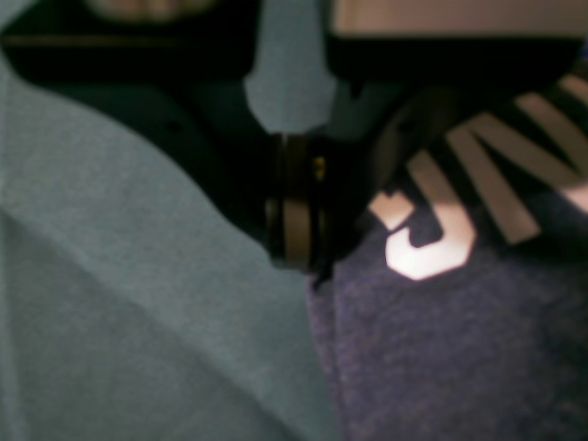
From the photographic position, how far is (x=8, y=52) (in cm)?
3.8

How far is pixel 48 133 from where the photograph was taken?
0.543 ft

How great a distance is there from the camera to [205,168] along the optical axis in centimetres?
6.7

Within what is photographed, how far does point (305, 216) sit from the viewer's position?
0.09 m

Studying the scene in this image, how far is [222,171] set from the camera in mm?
68
